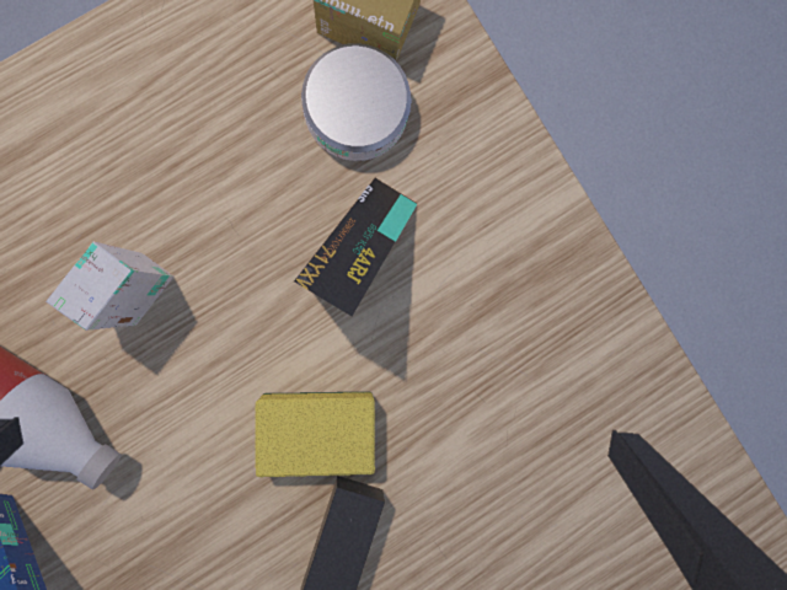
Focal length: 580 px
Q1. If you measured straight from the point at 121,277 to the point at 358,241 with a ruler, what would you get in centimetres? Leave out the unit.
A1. 15.8

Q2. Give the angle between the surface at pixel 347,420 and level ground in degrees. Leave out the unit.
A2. 0

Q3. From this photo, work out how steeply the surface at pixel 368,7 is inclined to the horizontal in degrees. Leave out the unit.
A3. 0

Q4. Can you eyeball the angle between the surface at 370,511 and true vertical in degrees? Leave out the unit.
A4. 90

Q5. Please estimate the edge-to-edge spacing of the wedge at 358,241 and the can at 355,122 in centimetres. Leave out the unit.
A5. 1.5

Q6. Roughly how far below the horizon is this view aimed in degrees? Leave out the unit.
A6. 86

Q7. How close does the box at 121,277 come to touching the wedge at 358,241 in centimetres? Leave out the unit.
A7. 10.7

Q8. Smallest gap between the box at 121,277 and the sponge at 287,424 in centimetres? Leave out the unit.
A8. 11.4

